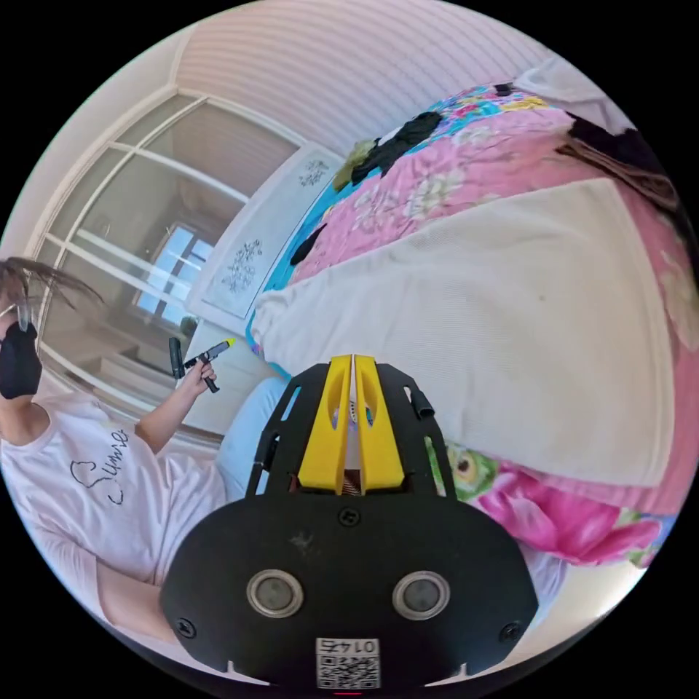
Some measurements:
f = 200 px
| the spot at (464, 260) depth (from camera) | 0.197 metres |
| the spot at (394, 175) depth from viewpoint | 0.490 metres |
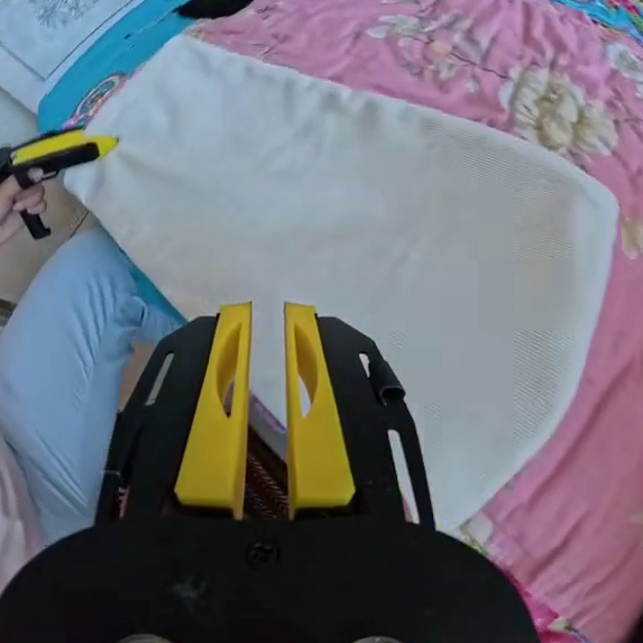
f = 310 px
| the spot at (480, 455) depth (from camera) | 0.211 metres |
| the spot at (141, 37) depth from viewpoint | 0.557 metres |
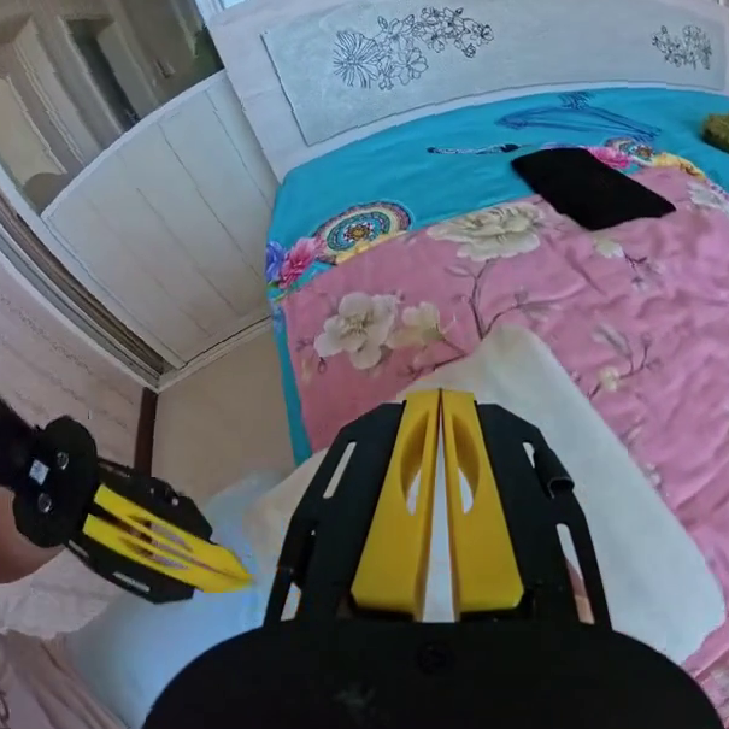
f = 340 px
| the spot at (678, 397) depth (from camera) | 0.248 metres |
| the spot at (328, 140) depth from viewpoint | 0.815 metres |
